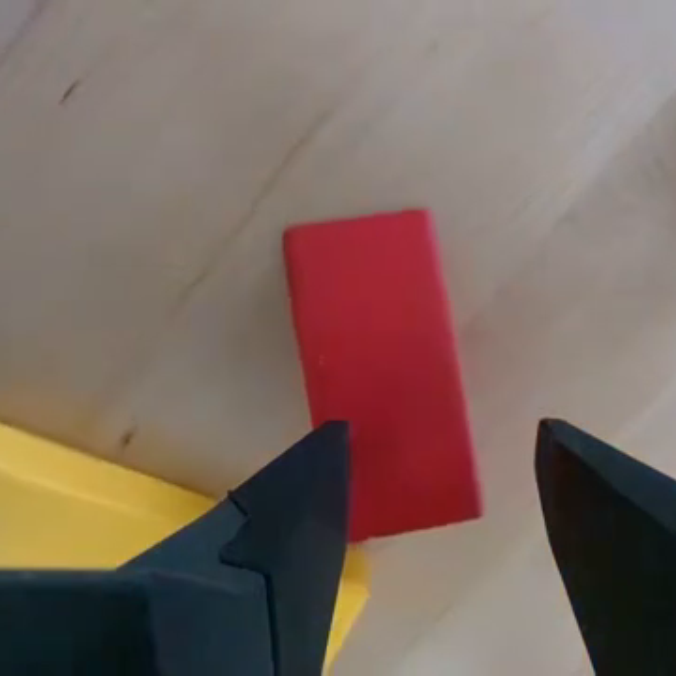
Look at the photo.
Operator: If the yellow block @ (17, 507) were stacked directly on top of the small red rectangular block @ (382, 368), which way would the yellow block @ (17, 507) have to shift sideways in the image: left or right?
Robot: right
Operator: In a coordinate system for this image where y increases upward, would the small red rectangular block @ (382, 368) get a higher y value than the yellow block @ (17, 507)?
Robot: yes
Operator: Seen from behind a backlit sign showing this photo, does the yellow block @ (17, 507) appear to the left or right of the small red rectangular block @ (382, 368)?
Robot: right
